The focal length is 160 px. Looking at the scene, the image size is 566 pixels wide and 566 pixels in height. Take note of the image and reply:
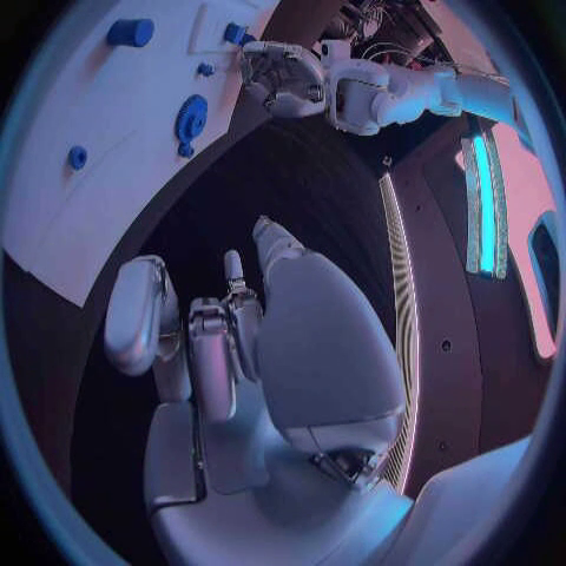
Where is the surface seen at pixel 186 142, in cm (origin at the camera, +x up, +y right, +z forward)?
(16.6, -13.3, 17.7)

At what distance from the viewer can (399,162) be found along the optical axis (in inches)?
76.68

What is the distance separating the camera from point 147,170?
149mm

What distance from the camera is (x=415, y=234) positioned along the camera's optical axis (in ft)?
4.73

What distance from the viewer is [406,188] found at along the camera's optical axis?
67.73 inches

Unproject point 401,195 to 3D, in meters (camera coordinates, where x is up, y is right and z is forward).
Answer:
(1.024, 1.791, 1.778)

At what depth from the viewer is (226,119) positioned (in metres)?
0.27

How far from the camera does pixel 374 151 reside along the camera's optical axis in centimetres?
208.5

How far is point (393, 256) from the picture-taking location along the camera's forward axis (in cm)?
165.7

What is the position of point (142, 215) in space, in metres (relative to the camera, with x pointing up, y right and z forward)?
(0.087, -0.217, 0.193)

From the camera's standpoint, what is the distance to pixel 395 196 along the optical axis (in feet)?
6.18

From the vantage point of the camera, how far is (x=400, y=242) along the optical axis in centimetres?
161.9
